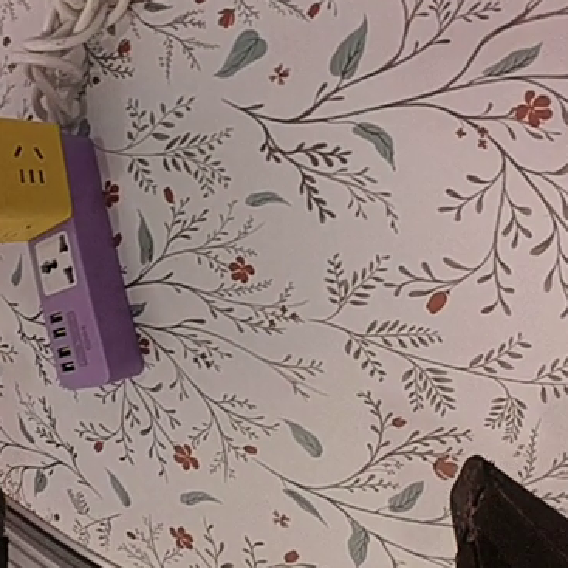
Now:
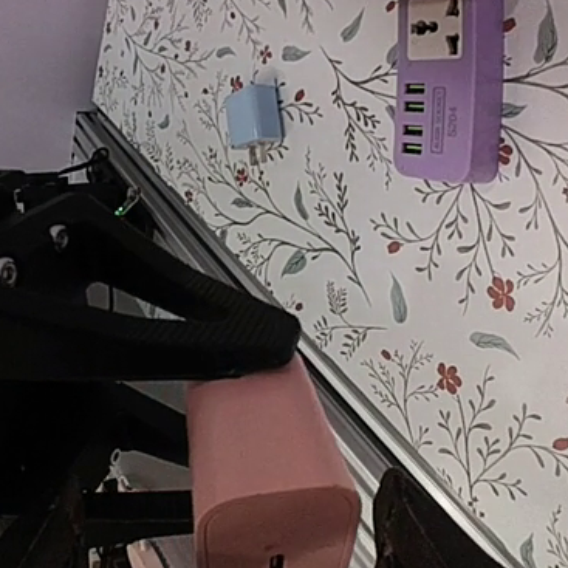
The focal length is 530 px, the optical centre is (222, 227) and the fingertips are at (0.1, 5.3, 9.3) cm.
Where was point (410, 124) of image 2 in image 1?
[62, 347]
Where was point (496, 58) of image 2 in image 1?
[115, 270]
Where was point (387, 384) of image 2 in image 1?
[144, 559]
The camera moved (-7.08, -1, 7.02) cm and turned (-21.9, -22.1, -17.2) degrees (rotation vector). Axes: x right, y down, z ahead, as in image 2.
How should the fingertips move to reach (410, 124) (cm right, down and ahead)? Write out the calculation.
Match in image 1: (62, 347)
Lens distortion: too large to triangulate
Estimated depth ≈ 25.9 cm
Right of the camera ≈ 9.7 cm
Down from the camera ≈ -5.3 cm
Offset = (right, down, depth) - fingertips = (9.7, -5.3, 25.9) - (0.1, 5.3, 9.3) = (9.6, -10.6, 16.6) cm
Between the fingers? no
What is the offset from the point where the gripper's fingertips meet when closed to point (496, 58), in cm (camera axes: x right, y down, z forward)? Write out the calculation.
Match in image 1: (115, 270)
Lens distortion: too large to triangulate
Estimated depth ≈ 23.2 cm
Right of the camera ≈ 13.7 cm
Down from the camera ≈ -8.5 cm
Offset = (right, down, depth) - fingertips = (13.7, -8.5, 23.2) - (0.1, 5.3, 9.3) = (13.6, -13.8, 13.9) cm
Between the fingers? no
